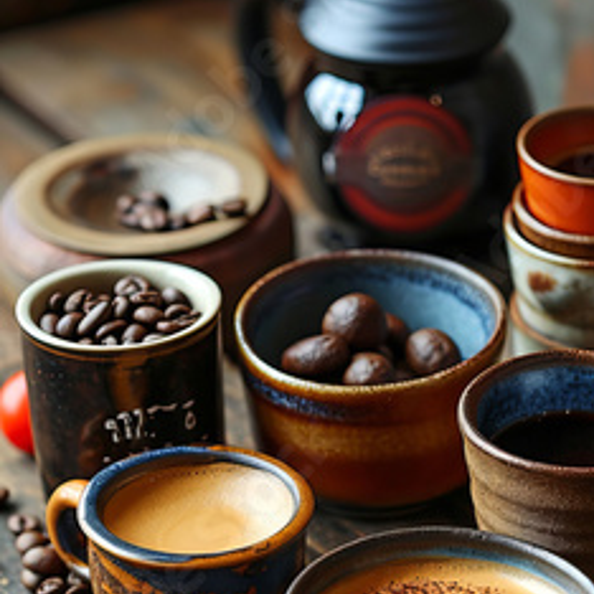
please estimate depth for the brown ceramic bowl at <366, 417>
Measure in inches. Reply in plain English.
That's 34.1 inches.
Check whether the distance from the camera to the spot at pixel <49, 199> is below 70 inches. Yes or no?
Yes
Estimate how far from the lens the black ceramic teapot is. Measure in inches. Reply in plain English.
About 38.8 inches from the camera.
